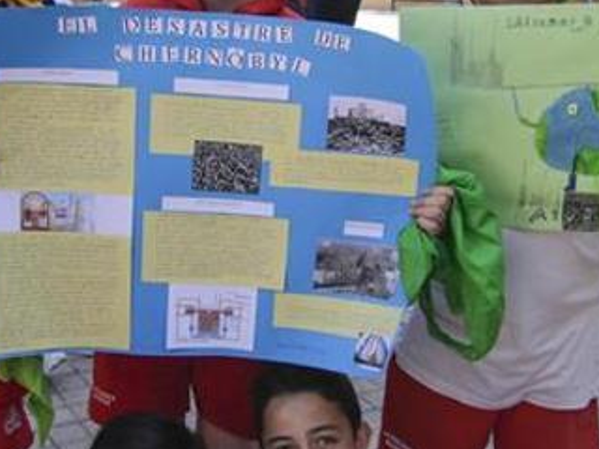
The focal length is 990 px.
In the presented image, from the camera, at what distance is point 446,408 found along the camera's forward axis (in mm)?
2260

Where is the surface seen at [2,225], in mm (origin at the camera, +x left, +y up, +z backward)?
(590, -2, -1925)

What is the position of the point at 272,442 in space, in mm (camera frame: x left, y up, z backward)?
(59, -468, -2089)

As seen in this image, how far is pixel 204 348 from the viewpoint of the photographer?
2066mm

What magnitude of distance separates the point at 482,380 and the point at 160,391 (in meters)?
0.74

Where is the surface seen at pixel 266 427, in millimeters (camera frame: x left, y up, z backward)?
(72, -439, -2104)

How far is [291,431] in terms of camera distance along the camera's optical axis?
206cm

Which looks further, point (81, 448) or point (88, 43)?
point (81, 448)

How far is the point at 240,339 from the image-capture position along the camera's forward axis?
206 centimetres

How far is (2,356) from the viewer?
1.95m

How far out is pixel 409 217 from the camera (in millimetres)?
1988

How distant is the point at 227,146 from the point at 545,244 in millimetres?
738

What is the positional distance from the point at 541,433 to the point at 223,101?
1.03 metres

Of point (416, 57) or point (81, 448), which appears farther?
point (81, 448)

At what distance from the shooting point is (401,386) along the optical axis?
235cm

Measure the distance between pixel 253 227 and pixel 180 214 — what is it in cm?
15

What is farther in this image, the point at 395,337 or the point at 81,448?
the point at 81,448

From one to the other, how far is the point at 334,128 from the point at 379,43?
0.59ft

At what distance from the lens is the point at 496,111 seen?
207cm

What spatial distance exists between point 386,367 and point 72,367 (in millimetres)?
2736

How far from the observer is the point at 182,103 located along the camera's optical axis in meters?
1.95
